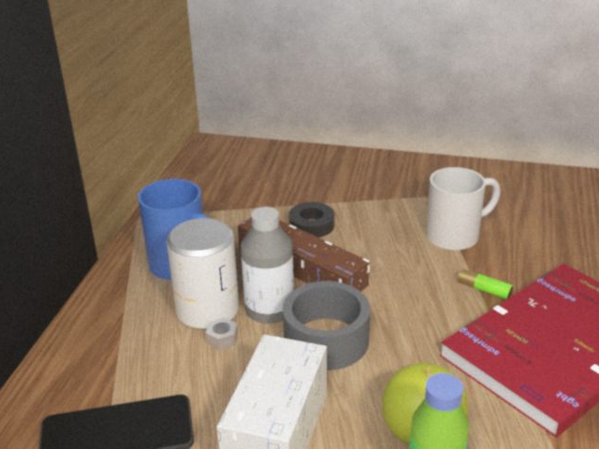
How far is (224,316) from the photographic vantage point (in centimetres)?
90.3

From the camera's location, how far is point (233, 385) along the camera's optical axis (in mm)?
831

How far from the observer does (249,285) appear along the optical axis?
0.895 metres

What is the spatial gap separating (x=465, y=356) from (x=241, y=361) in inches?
9.53

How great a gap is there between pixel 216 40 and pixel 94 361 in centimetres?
63.5

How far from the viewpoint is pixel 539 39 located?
1.183 meters

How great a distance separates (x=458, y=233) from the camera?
3.341 ft

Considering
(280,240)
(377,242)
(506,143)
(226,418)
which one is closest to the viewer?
(226,418)

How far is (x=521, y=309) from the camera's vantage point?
2.940 feet

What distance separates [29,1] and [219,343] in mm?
682

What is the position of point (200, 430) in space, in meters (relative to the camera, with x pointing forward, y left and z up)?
(0.780, 0.098, -0.205)

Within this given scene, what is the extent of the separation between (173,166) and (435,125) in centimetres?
43.4

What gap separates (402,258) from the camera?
101.8cm

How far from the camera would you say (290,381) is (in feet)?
2.416

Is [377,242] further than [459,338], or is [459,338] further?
[377,242]

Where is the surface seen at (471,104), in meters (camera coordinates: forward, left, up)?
(1.263, -0.278, 0.195)

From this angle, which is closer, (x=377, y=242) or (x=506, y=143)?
(x=377, y=242)

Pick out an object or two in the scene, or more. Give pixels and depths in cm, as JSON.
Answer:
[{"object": "battery", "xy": [485, 283], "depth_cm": 94.6}, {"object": "mug", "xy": [458, 210], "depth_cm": 100.0}, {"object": "bottle", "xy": [440, 415], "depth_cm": 63.2}, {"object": "book", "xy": [559, 346], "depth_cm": 84.2}]
